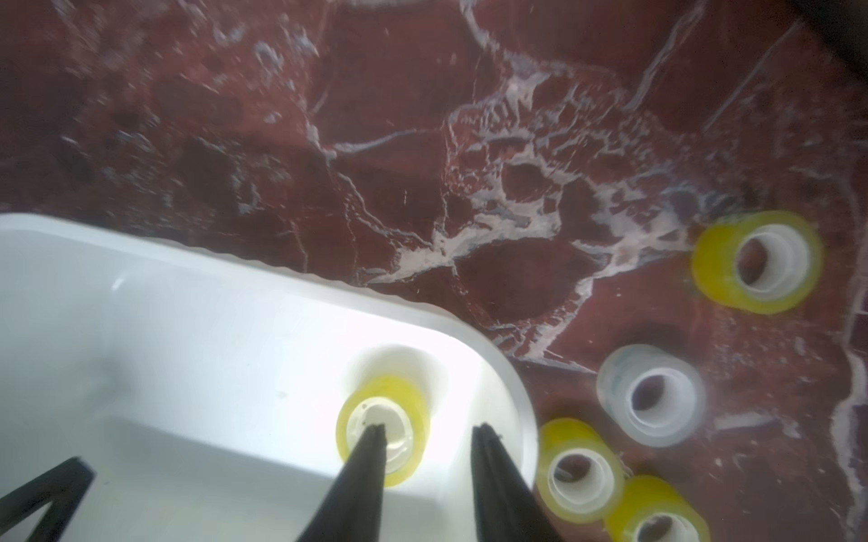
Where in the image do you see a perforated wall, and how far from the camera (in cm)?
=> There isn't a perforated wall in this view.
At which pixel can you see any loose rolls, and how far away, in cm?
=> (651, 394), 17.8 centimetres
